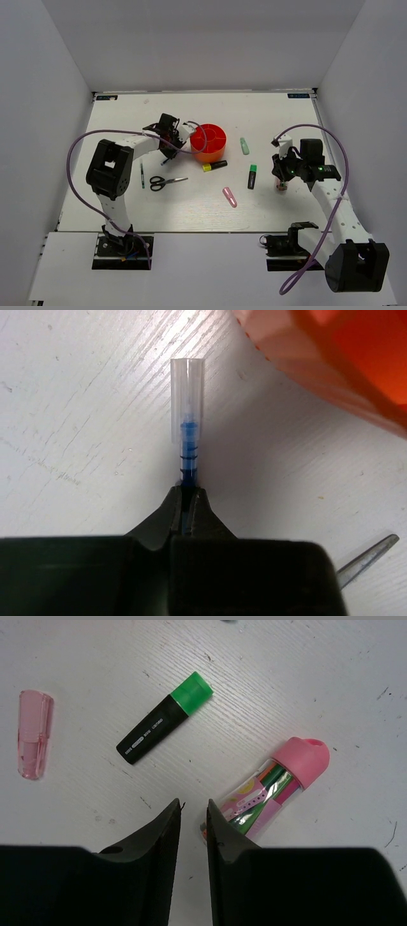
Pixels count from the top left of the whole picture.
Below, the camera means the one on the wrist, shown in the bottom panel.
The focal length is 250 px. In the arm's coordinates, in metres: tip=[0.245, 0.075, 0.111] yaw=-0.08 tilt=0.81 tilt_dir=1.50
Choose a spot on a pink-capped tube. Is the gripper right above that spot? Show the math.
Pink-capped tube: at (280, 779)
Going straight down, the gripper lands at: (198, 785)
Offset right in the image ≈ 0.069 m
Offset up in the image ≈ 0.010 m
Image right, in the arm's axes = (cos(yaw), sin(yaw)) = (cos(-0.08), sin(-0.08)) = (0.997, -0.080)
Image up, in the arm's axes = (-sin(yaw), cos(yaw)) = (0.080, 0.997)
Move = offset right * image right + offset up * image up = 0.069 * (0.997, -0.080) + 0.010 * (0.080, 0.997) = (0.070, 0.004) m
Target = tip + move = (0.245, 0.075) + (0.070, 0.004) = (0.315, 0.079) m
Length of the move = sqrt(0.070^2 + 0.004^2) = 0.070 m
Lined up (within 0.02 m)? 0.070 >= 0.02, so no
